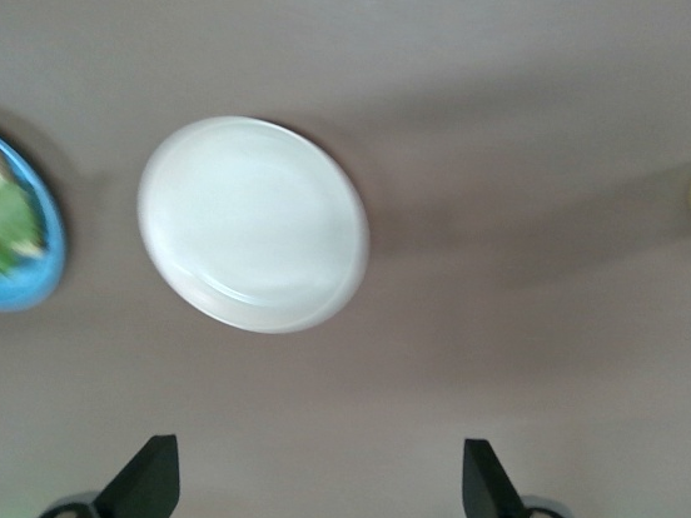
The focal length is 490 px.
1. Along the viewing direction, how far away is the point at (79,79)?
0.418m.
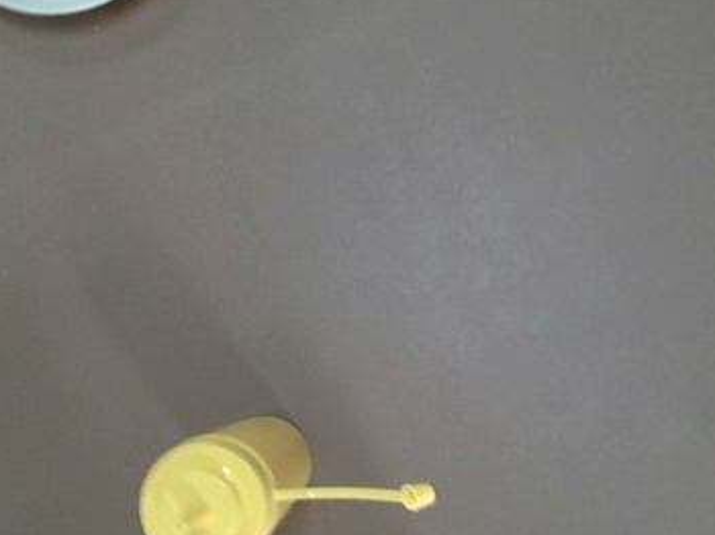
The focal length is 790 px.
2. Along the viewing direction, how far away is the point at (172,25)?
0.566m.
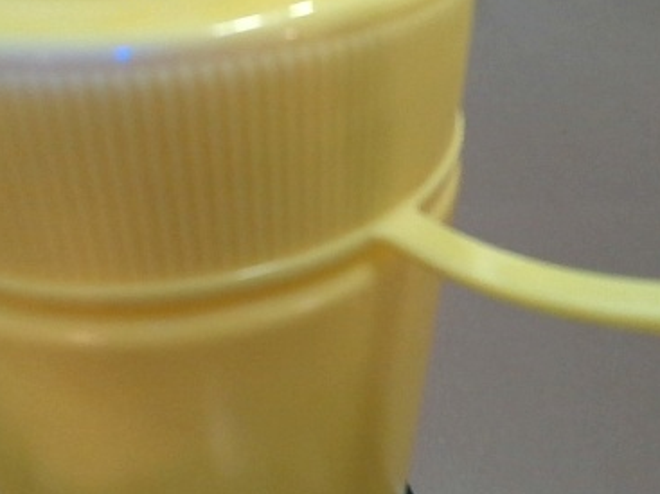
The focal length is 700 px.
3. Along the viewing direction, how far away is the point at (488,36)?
0.503m.
